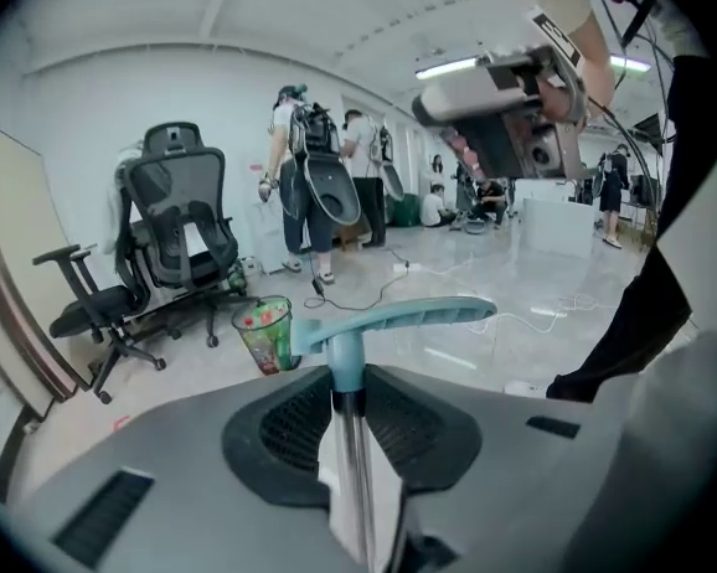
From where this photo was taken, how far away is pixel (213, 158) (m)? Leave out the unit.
0.71
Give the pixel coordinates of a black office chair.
(181, 227)
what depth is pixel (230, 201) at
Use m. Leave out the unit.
1.68
